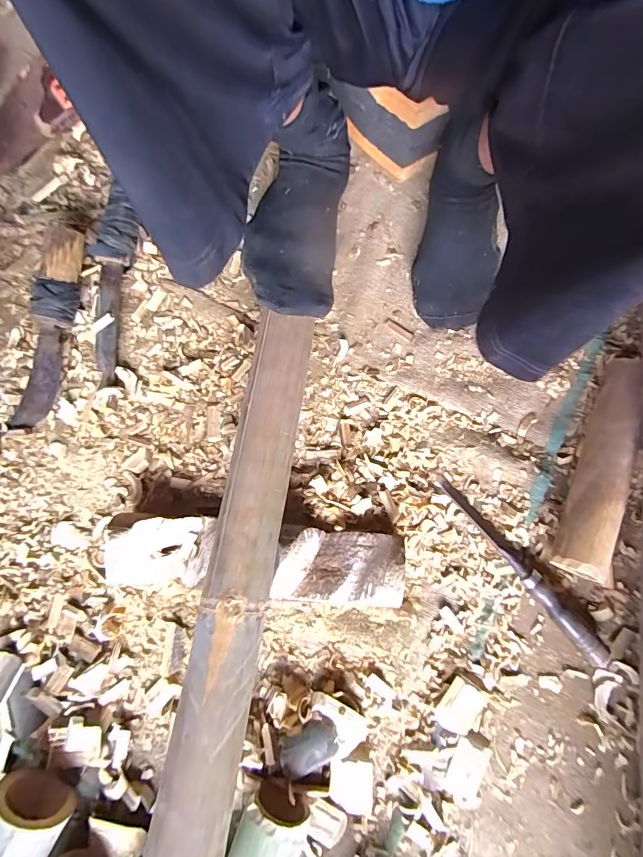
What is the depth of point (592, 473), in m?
0.456
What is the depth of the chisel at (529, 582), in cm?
46.5
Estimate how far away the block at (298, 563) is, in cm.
45.7
